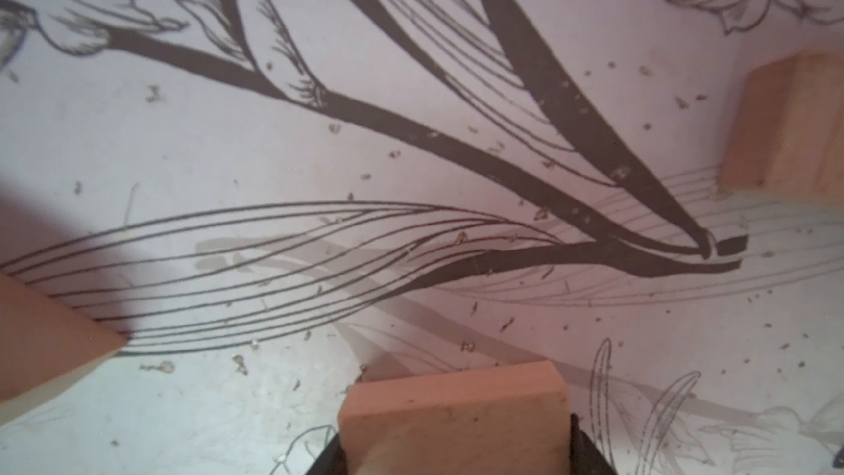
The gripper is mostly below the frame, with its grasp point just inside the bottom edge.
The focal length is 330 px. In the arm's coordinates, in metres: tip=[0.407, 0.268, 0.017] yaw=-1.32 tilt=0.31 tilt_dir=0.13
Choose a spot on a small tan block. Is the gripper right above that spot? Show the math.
Small tan block: pixel (459, 436)
Going straight down, the gripper lands at: (462, 452)
Error right in the picture ≈ -0.001 m
Error up in the picture ≈ 0.011 m
Picture right, in the arm's axes = (cos(yaw), sin(yaw)) = (cos(-1.32), sin(-1.32)) = (0.248, -0.969)
Picture up, in the arm's axes = (-sin(yaw), cos(yaw)) = (0.969, 0.248)
Move = error right × picture right + error up × picture up = -0.001 × (0.248, -0.969) + 0.011 × (0.969, 0.248) = (0.010, 0.004) m
New position = tip + move = (0.407, 0.268) + (0.010, 0.004) = (0.417, 0.272) m
Length of the move = √(0.010² + 0.004²) = 0.011 m
Lined up (within 0.02 m)? 0.011 < 0.02, so yes
